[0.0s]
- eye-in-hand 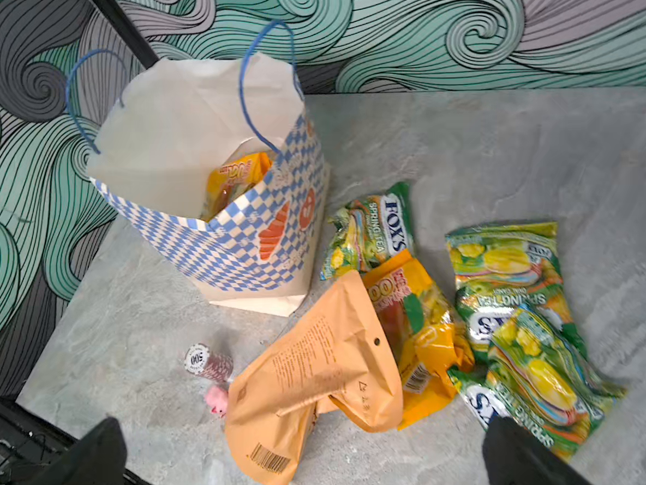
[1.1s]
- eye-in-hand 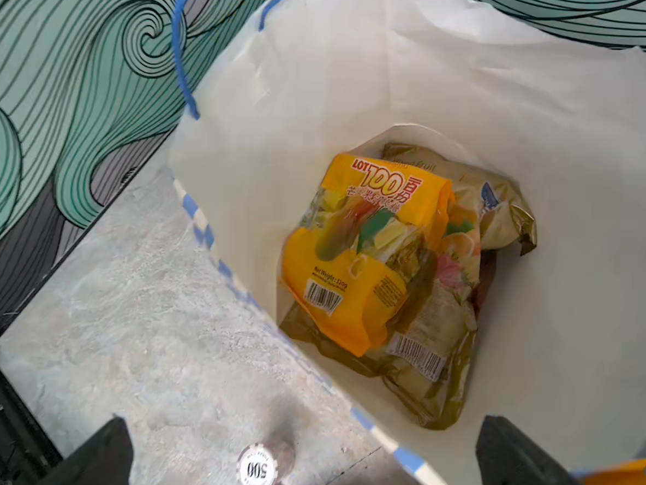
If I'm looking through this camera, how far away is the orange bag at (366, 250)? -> Approx. 359 mm.
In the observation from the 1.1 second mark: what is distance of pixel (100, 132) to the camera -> Approx. 525 mm.
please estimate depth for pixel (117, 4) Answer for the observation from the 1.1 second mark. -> Approx. 454 mm.
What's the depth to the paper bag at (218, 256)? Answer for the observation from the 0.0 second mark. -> Approx. 430 mm.
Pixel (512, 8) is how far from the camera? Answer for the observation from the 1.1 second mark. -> Approx. 466 mm.
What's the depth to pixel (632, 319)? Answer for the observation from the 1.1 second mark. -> Approx. 218 mm.
